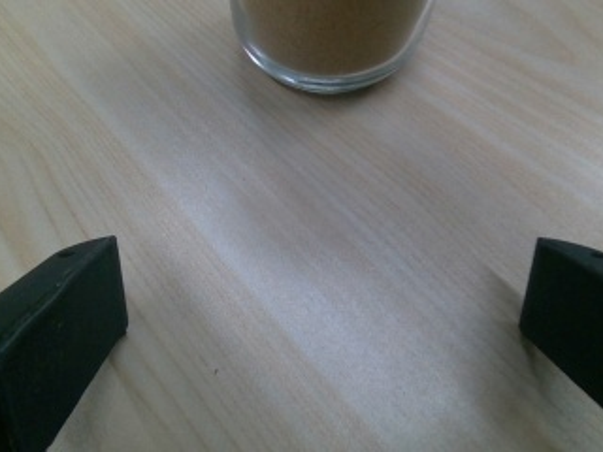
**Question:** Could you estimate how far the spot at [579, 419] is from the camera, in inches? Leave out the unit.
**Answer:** 3.1

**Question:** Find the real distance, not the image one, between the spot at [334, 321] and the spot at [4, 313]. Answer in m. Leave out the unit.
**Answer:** 0.056

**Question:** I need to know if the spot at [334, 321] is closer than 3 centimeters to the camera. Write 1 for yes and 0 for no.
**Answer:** 0

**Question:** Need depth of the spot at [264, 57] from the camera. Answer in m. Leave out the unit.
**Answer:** 0.106

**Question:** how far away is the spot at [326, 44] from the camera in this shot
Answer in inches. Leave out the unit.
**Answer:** 3.7

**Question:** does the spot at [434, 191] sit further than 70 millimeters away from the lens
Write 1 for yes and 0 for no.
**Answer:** 1

